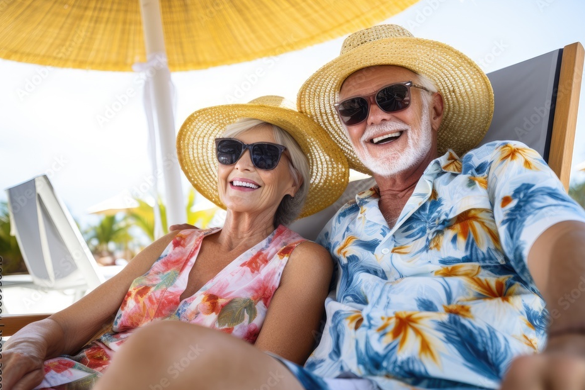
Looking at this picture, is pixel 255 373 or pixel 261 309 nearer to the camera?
pixel 255 373

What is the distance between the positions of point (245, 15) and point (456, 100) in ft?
8.36

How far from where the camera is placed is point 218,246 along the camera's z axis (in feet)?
7.36

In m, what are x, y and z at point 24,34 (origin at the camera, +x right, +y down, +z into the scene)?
(-2.40, -1.44, 3.94)

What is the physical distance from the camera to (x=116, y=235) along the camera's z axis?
21615 millimetres

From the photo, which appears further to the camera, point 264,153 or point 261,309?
point 264,153

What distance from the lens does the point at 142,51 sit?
14.0ft

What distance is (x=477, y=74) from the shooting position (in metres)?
2.09

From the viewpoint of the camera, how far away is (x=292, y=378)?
1064 mm

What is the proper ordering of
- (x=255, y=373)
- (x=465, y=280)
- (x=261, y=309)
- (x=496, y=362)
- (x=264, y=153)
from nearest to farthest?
(x=255, y=373), (x=496, y=362), (x=465, y=280), (x=261, y=309), (x=264, y=153)

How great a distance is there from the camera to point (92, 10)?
12.9ft

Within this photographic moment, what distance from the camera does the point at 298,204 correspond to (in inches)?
95.4

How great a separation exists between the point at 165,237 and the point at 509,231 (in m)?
1.68

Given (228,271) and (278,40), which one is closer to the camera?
(228,271)

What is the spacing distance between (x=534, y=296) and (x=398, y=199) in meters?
0.80

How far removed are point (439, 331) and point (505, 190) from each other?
48 cm

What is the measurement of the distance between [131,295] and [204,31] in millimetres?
2997

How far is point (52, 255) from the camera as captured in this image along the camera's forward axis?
12.9 feet

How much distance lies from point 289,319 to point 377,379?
0.45 m

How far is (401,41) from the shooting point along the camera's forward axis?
1973 mm

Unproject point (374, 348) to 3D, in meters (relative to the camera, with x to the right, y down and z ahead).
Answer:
(0.25, 0.46, 1.30)

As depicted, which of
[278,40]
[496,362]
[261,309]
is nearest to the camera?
[496,362]

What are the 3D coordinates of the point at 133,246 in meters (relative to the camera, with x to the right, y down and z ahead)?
(-7.99, 2.61, 21.96)
